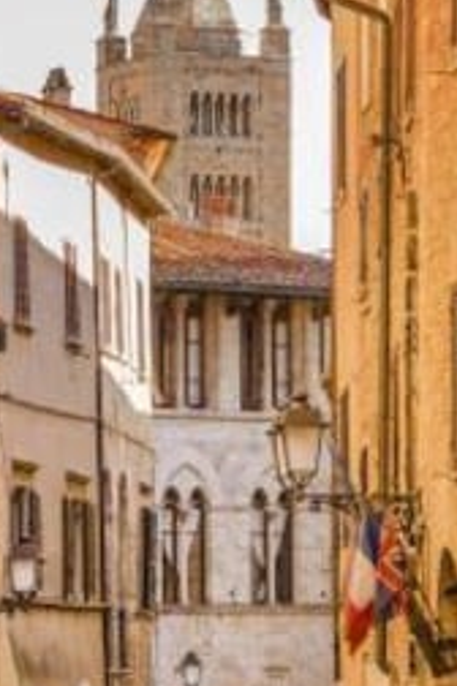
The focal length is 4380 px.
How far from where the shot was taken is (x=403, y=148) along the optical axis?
35.6 meters

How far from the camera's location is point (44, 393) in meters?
55.3

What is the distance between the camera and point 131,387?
63.9m

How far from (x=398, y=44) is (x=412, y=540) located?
477 centimetres

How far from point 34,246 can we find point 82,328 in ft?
12.4

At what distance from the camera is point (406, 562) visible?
3192 cm

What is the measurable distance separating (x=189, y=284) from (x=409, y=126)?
148 feet

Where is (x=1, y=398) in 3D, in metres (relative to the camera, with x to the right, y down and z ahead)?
(-2.73, 0.67, 52.58)

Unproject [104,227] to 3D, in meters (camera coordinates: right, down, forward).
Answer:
(-1.73, -1.61, 61.12)

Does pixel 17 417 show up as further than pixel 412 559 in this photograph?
Yes

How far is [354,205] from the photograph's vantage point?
4313 cm

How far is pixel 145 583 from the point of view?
64.4m

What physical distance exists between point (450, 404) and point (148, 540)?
3371 cm

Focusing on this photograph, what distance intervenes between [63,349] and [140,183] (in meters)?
6.39

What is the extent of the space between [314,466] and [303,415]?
0.43 meters

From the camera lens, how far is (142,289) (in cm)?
6614

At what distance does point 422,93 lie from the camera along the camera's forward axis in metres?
33.3

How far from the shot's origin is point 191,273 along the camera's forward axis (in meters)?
80.0

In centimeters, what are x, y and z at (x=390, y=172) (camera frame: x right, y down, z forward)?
(135, -142, 3672)

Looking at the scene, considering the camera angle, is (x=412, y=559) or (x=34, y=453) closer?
(x=412, y=559)
